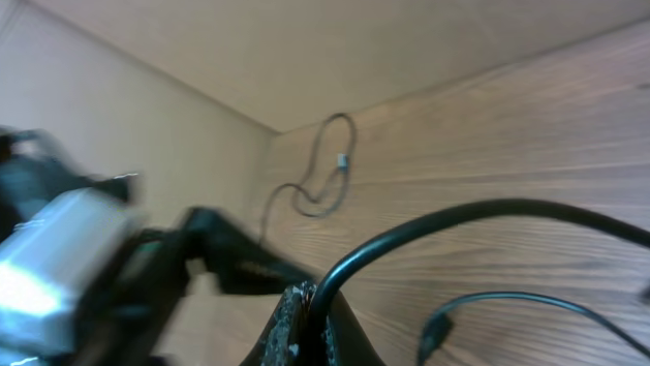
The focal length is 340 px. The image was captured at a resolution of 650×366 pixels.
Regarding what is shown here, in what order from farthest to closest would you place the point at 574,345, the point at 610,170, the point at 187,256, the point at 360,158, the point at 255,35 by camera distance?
the point at 360,158 → the point at 255,35 → the point at 610,170 → the point at 574,345 → the point at 187,256

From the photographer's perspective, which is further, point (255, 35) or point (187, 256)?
point (255, 35)

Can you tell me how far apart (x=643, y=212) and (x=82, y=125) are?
3.319ft

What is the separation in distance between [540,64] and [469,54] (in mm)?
89

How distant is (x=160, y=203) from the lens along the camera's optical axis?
88.8 centimetres

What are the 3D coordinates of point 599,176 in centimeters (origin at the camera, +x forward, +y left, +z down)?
(33.5, -27.6, -0.7)

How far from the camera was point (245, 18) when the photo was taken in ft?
1.774

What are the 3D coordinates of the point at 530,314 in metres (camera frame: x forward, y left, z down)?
(0.341, -0.210, 0.134)

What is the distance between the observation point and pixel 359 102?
0.688 metres

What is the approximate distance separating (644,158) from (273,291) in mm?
357

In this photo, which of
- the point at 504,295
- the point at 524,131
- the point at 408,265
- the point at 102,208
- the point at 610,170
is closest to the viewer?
the point at 102,208

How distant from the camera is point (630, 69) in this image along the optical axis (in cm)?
34.5

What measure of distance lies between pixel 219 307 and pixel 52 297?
3.049 feet

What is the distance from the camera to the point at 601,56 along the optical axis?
37.1 cm

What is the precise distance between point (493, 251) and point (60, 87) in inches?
37.36

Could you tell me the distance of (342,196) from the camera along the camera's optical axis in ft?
2.178

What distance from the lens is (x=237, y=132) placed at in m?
1.006

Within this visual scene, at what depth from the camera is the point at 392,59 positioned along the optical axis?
0.528m

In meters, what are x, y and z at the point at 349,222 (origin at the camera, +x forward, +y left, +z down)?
(0.620, -0.045, 0.073)

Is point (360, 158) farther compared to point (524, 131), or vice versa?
point (360, 158)

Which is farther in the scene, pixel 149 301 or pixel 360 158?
pixel 360 158

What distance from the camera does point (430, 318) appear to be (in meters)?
0.427

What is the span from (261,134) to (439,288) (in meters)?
0.766
